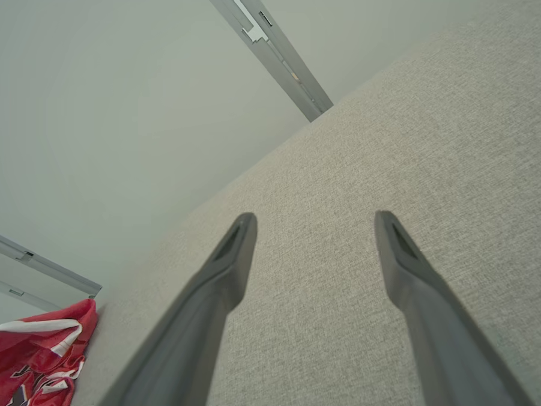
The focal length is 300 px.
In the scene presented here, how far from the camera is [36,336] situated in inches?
17.34

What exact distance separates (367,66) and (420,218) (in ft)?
1.899

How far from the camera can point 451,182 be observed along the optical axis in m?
0.192

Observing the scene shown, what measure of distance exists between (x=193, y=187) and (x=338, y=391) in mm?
760

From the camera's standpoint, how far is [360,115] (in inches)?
13.16

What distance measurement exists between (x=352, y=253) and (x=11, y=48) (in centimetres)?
82.2

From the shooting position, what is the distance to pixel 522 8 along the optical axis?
0.834 feet

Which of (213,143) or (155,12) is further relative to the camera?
(213,143)

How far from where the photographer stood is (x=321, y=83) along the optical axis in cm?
68.7

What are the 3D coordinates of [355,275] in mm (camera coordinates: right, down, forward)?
(60, 51, 203)

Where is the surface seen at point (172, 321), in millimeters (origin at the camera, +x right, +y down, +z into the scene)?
(-22, 26, 69)

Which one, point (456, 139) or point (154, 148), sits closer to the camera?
point (456, 139)

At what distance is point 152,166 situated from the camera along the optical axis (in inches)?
32.61

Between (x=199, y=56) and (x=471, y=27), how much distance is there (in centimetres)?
53.7

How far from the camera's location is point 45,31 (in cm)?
62.6

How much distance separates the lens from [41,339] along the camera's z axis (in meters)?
0.443

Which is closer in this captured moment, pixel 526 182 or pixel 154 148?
pixel 526 182

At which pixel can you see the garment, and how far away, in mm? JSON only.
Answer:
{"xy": [29, 367], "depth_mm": 443}
